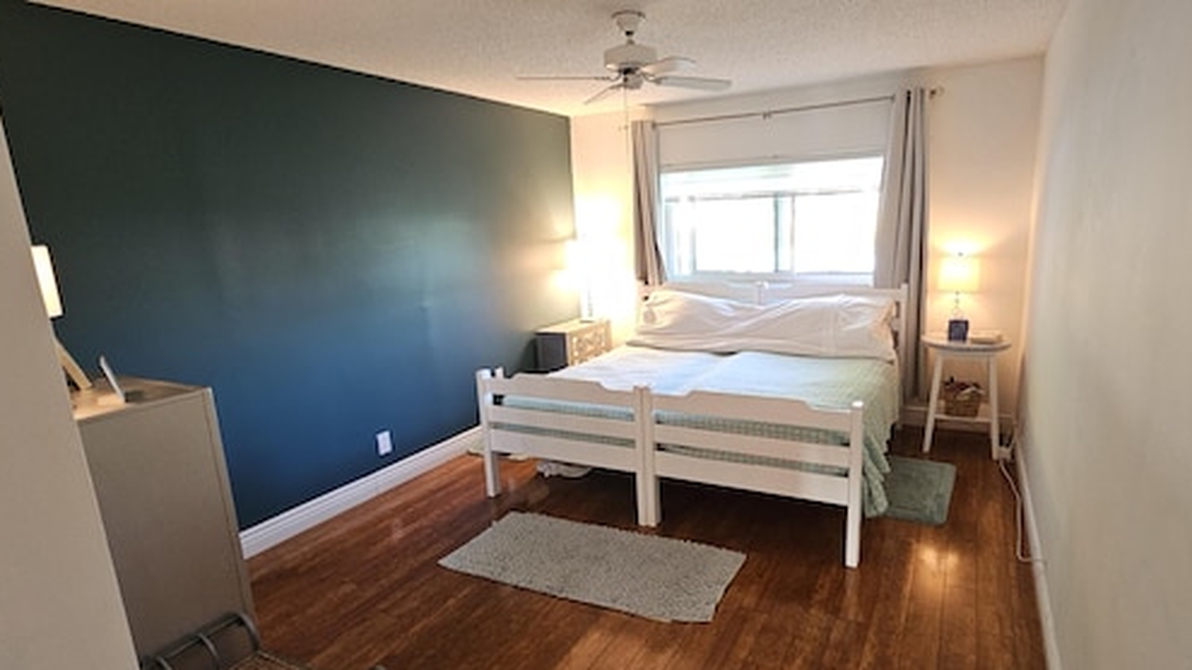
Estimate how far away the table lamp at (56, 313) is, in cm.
165.0
